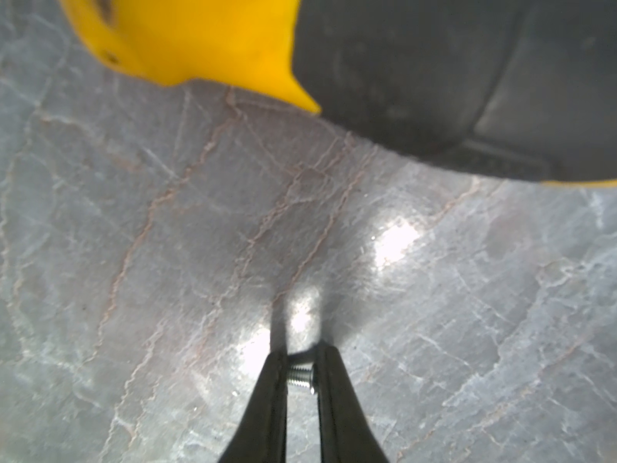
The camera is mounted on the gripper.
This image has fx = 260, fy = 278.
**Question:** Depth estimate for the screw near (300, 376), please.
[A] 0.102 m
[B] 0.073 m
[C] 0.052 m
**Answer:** [A] 0.102 m

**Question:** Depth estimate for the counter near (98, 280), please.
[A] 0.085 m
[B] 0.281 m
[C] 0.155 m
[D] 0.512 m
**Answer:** [A] 0.085 m

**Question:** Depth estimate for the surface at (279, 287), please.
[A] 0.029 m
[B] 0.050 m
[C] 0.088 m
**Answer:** [C] 0.088 m

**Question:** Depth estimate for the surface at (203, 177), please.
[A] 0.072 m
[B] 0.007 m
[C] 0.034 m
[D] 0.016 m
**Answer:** [A] 0.072 m

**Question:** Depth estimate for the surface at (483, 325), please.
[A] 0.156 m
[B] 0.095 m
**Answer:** [B] 0.095 m

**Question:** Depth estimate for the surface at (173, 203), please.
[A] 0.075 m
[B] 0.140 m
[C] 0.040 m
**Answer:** [A] 0.075 m

